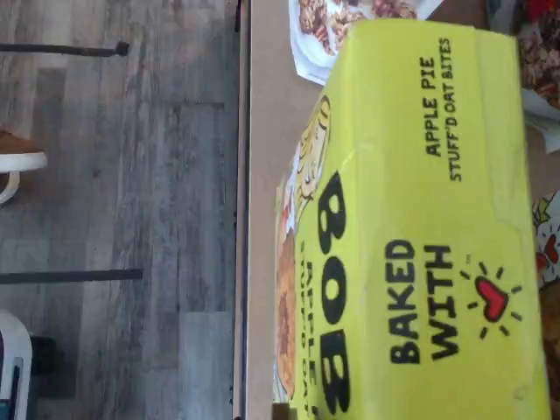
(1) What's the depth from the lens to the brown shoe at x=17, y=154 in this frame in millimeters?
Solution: roughly 832 millimeters
